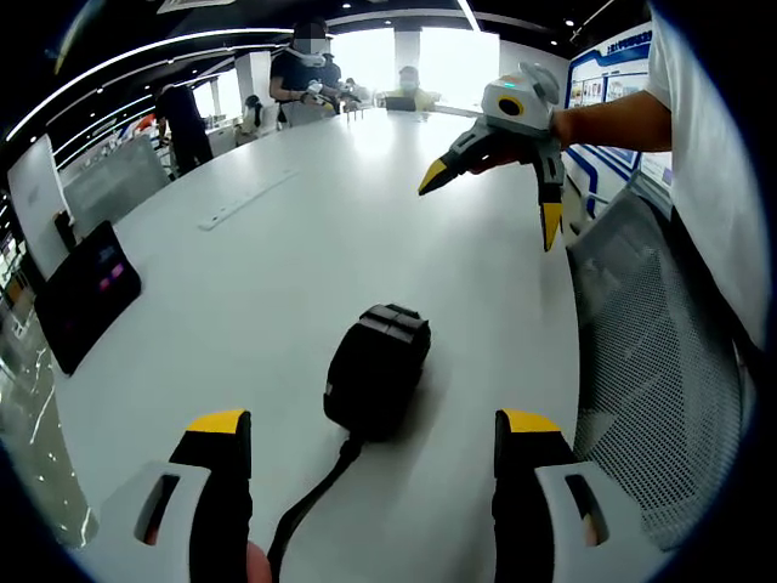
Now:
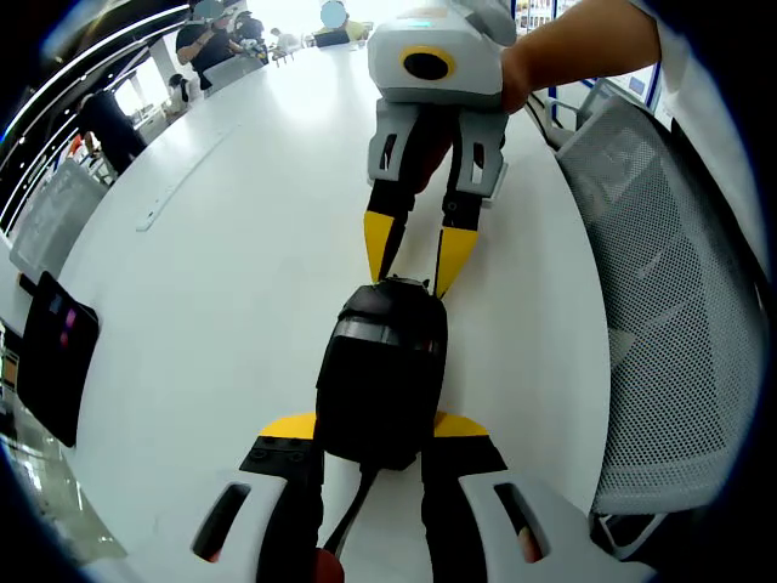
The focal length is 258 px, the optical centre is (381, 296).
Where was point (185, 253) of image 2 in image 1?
[243, 257]
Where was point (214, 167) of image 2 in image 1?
[280, 196]
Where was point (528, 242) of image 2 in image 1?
[521, 307]
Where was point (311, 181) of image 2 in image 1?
[359, 231]
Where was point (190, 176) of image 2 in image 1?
[257, 197]
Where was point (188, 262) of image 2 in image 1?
[245, 265]
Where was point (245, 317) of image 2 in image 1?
[284, 317]
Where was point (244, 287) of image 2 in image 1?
[289, 295]
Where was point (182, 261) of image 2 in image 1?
[239, 262]
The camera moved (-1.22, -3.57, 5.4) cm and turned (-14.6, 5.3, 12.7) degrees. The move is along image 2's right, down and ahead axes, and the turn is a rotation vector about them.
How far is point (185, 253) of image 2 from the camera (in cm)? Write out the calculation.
Match in image 1: (243, 257)
Lens distortion: too large to triangulate
Estimated depth ~ 23.5 cm
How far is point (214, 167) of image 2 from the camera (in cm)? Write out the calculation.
Match in image 1: (280, 196)
Lens distortion: too large to triangulate
Estimated depth ~ 32.0 cm
